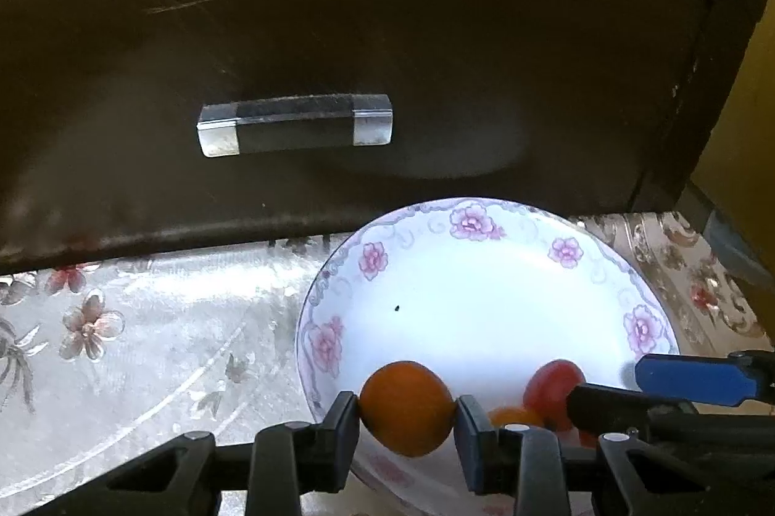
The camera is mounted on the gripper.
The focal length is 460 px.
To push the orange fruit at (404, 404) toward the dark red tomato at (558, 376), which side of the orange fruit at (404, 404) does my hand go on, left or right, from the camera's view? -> left
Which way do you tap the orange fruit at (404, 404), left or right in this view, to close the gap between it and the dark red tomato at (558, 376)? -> right
